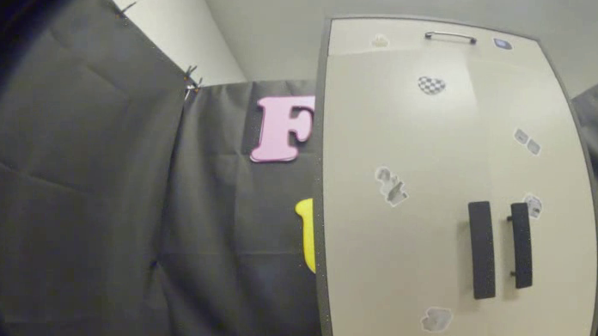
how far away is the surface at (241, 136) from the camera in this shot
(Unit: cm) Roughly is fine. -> Approximately 110cm.
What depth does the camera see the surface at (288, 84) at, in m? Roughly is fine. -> Around 1.22m.
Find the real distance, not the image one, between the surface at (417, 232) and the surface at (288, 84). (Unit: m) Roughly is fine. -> approx 1.03m
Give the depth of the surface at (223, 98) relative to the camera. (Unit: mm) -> 1188mm.
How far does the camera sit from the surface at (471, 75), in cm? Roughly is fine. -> 45cm.
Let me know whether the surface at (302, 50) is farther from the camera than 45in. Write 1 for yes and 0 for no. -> 1
